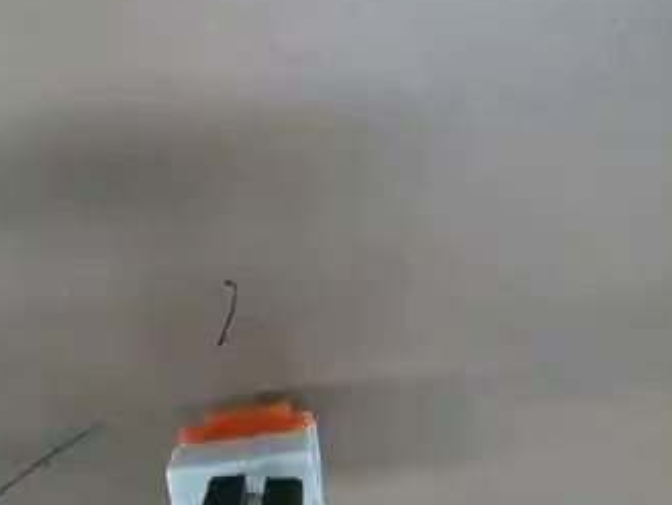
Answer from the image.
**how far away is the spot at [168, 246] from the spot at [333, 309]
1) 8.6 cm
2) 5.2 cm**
2

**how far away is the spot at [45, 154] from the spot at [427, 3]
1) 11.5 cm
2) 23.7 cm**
1

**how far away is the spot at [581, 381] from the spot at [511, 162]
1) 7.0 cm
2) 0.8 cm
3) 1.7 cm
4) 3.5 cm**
1

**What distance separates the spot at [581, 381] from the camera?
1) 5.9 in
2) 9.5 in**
2

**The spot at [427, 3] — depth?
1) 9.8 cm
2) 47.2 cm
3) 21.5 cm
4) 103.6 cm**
3

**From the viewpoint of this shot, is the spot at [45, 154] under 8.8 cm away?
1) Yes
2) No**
2

